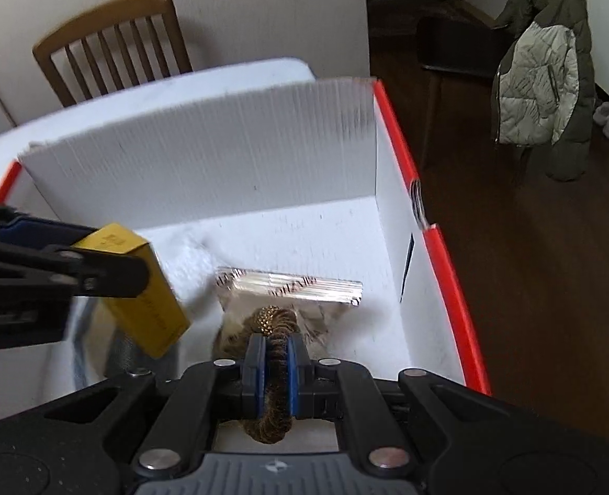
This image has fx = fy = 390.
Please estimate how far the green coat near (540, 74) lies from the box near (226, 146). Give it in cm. 100.9 centimeters.
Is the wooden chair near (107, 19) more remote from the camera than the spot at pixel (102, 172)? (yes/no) Yes.
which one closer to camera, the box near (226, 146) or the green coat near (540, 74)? The box.
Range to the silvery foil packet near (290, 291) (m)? 0.232 meters.
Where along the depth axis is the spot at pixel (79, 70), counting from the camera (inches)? 36.8 inches.
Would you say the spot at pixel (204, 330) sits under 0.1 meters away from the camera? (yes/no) No.
